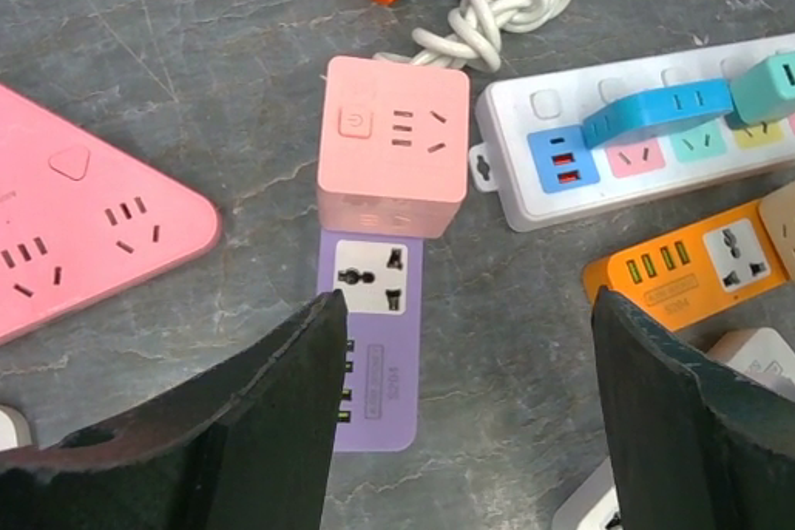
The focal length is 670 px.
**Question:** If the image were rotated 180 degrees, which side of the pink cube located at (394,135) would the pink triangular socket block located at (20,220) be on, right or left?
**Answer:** right

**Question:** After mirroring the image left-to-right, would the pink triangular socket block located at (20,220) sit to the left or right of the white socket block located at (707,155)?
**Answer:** right

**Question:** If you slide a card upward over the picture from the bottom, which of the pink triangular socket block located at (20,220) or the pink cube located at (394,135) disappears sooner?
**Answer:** the pink triangular socket block

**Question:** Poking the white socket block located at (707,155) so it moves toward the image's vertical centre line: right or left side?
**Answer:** right

